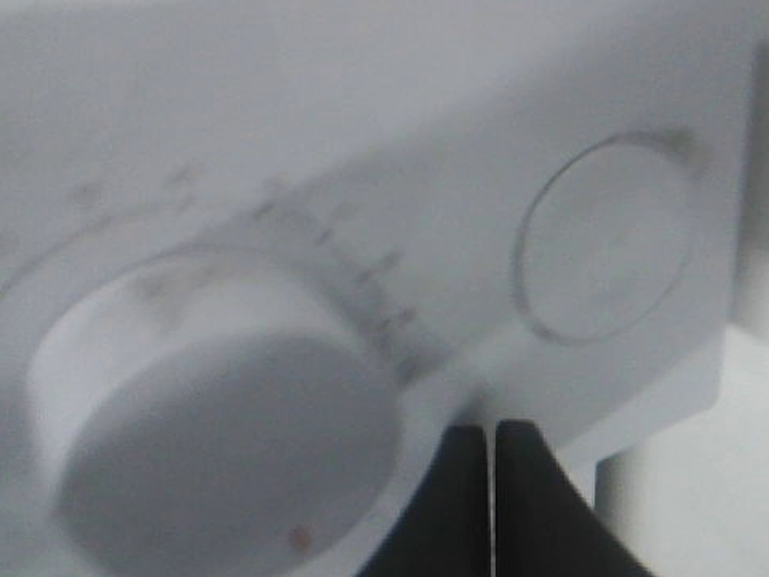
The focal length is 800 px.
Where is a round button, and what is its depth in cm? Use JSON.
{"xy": [216, 416], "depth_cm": 8.1}
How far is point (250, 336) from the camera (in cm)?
7.9
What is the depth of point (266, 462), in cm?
8.6
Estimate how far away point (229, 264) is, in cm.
8.9
